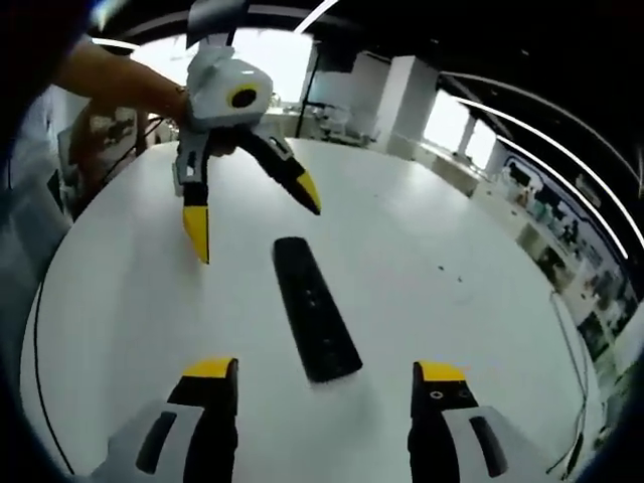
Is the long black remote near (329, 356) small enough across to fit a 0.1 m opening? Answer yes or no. yes
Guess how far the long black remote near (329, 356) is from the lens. Depth: 14.2 cm.
